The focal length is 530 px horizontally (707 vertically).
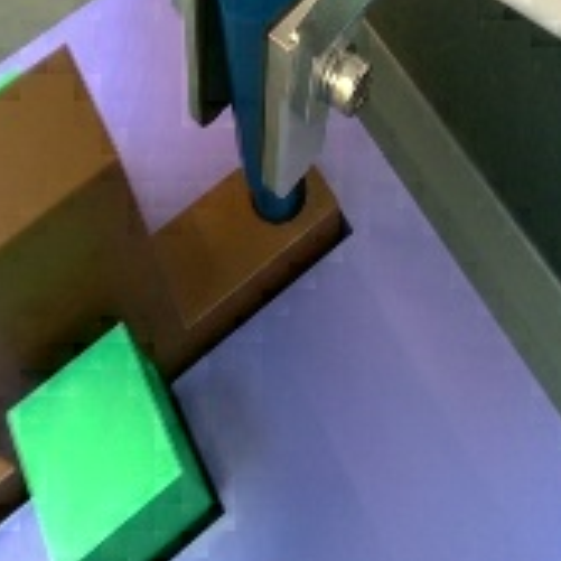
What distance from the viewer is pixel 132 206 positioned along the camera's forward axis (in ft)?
0.367

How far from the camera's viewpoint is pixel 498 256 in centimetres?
24.3

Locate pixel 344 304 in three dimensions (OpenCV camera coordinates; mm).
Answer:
(21, 6, 179)

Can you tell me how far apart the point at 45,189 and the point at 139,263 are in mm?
31

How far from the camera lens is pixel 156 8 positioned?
215 millimetres

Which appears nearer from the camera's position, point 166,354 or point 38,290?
point 38,290

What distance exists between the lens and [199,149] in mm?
197

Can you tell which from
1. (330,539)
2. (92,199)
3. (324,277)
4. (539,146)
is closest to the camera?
(92,199)

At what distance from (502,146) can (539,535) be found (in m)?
0.131

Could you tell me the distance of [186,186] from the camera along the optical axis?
0.192 m

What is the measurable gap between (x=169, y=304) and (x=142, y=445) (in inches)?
1.62

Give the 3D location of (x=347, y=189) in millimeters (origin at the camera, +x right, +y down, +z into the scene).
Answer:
(24, -25, 192)

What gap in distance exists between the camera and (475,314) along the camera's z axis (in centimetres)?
17.9

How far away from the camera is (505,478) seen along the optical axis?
0.164m

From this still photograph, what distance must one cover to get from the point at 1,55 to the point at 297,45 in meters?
0.240

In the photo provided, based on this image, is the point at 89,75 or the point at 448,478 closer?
the point at 448,478

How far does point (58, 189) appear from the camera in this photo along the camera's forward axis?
9.9 centimetres

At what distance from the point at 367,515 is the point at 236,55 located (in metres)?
0.106

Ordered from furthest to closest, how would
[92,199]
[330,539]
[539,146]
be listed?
1. [539,146]
2. [330,539]
3. [92,199]

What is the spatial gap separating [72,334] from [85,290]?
0.012 m

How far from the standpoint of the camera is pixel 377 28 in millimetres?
277

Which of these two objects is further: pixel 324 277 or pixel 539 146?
pixel 539 146

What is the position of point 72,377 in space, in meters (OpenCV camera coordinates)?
(-0.047, 0.017, 0.116)
